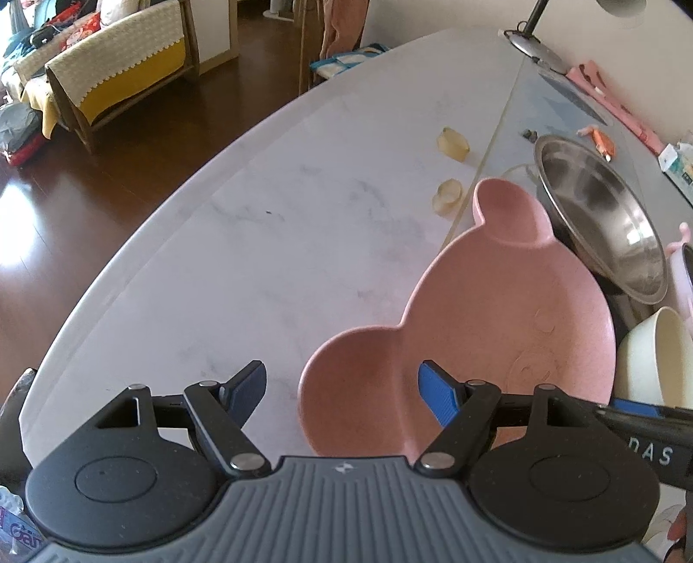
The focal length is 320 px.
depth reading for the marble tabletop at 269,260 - 0.201m
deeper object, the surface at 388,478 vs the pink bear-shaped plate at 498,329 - the pink bear-shaped plate at 498,329
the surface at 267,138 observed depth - 0.252m
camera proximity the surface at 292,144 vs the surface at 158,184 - the surface at 292,144
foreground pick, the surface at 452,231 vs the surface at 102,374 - the surface at 102,374
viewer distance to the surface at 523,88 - 0.413m
